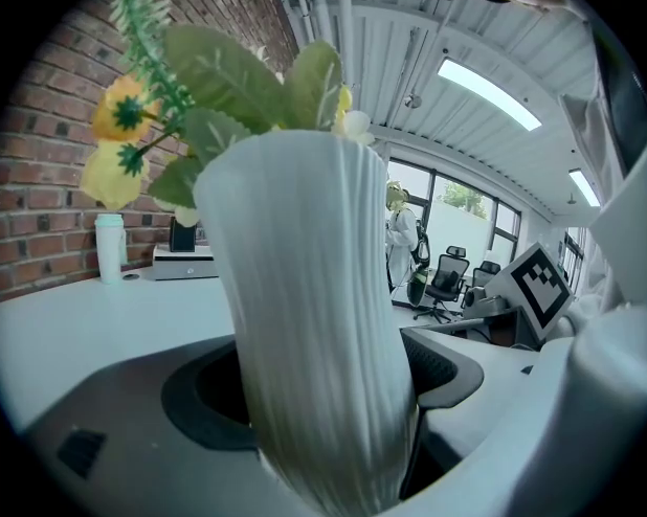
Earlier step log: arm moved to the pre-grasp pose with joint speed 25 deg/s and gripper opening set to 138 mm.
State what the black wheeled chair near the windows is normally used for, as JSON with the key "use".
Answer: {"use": "sitting at a desk"}
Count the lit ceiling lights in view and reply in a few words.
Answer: Two lit ceiling lights
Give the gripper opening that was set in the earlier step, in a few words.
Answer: 138 mm
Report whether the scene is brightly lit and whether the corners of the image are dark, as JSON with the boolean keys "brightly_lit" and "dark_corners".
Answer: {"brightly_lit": true, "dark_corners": true}
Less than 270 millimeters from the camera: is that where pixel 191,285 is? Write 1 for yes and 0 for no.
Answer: 0
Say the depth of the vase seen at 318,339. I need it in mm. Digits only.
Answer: 51
